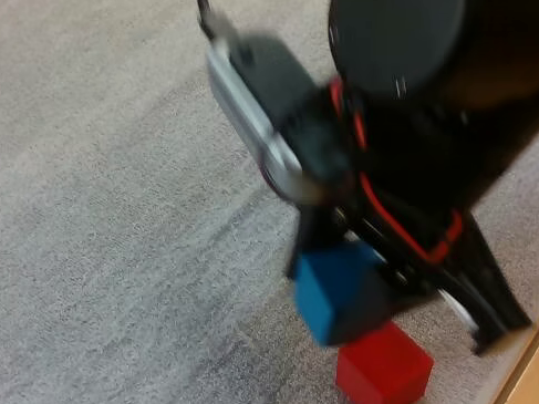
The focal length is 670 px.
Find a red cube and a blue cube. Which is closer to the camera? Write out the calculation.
Red cube: pixel (385, 373), depth ≈ 38.3 cm
Blue cube: pixel (333, 293), depth ≈ 33.9 cm
Comparison: 33.9 < 38.3
Answer: blue cube
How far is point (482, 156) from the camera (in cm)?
25.8
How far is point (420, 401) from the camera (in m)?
0.415
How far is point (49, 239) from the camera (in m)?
0.513
